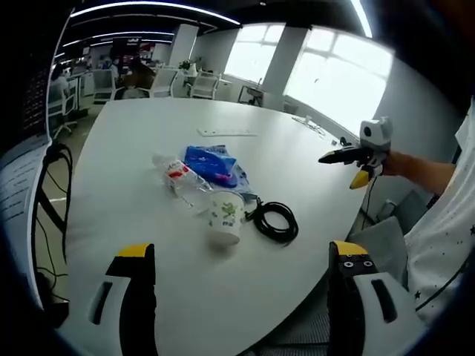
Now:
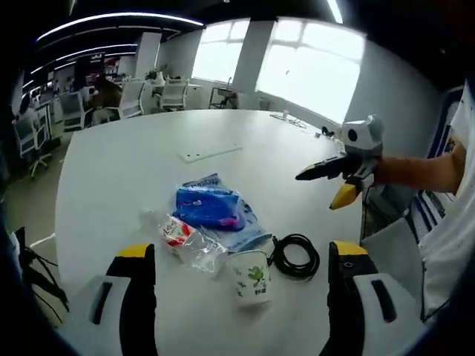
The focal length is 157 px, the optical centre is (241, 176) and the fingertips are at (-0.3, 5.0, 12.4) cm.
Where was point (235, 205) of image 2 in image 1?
[231, 166]
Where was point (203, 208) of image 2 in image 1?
[205, 163]
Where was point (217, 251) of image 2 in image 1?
[206, 191]
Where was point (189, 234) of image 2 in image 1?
[187, 171]
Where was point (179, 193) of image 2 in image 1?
[189, 149]
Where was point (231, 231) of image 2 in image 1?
[224, 186]
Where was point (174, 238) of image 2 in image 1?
[175, 171]
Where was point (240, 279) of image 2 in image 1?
[214, 210]
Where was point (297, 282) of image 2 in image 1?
[273, 244]
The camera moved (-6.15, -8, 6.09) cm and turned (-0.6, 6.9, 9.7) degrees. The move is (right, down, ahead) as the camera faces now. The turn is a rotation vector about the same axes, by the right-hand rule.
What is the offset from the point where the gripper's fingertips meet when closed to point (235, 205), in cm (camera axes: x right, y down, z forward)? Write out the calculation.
In image 1: (231, 166)
Lens distortion: small
Corrected for the turn = (231, 166) rotated by (0.6, -6.9, -9.7) degrees = (210, 168)
Shift in y = 168 - 205 = -37 px
Pixels from centre = 168 - 176 = -8 px
Depth = (focal length * move down - pixels from centre * move ahead) / shift = (157 * (-8) - (-8) * 6.09) / (-37) = (-1256 - (-48.72)) / (-37) = -1207.28 / (-37) = 32.6 cm
Right of the camera ≈ -1.3 cm
Down from the camera ≈ 6.2 cm
Offset = (right, down, depth) - fingertips = (-1.3, 6.2, 32.6) - (-0.3, 5.0, 12.4) = (-1.0, 1.2, 20.2) cm
Would closing now pinch that exact spot? no
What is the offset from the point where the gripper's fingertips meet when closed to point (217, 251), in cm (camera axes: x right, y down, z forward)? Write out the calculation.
In image 1: (206, 191)
Lens distortion: too large to triangulate
Estimated depth ≈ 21.7 cm
Right of the camera ≈ -3.8 cm
Down from the camera ≈ 11.4 cm
Offset = (right, down, depth) - fingertips = (-3.8, 11.4, 21.7) - (-0.3, 5.0, 12.4) = (-3.5, 6.4, 9.3) cm
Would closing now pinch that exact spot? no
